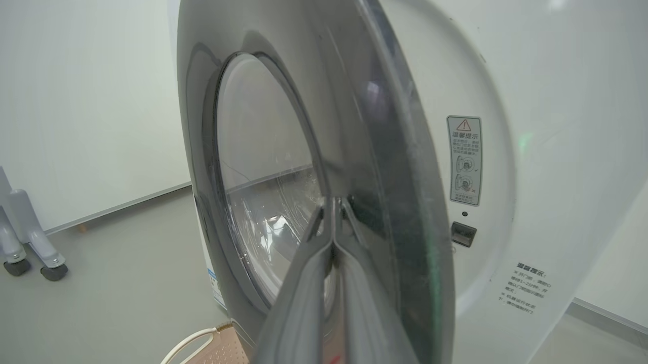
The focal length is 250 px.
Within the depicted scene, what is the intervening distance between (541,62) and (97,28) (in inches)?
44.56

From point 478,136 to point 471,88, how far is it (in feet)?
0.124

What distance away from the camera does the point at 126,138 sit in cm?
89.2

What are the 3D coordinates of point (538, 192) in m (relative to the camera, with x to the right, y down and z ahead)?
(0.159, -0.005, 0.178)

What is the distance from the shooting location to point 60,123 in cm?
75.8

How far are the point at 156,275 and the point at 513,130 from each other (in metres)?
0.913

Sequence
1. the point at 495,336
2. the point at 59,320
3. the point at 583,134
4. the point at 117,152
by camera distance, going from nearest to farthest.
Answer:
1. the point at 583,134
2. the point at 495,336
3. the point at 59,320
4. the point at 117,152

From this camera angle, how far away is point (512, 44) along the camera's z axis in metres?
0.163

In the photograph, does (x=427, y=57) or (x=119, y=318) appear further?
(x=119, y=318)

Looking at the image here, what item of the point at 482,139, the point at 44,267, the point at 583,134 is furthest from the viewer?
the point at 44,267

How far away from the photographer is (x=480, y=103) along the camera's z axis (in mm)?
190

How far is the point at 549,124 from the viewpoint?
6.29 inches

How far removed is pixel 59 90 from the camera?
2.411ft

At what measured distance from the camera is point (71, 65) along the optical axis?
736 mm

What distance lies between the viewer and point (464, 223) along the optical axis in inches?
8.89

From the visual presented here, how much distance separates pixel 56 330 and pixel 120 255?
11.52 inches

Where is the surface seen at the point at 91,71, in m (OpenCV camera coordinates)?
(-0.749, -0.416, 0.770)

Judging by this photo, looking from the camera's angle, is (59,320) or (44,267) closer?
(59,320)

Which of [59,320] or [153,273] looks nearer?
[59,320]

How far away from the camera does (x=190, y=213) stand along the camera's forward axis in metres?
1.081

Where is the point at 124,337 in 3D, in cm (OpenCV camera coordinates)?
(-46.7, 32.7, 56.4)

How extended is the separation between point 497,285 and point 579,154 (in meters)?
0.124

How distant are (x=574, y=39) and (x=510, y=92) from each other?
0.043 metres
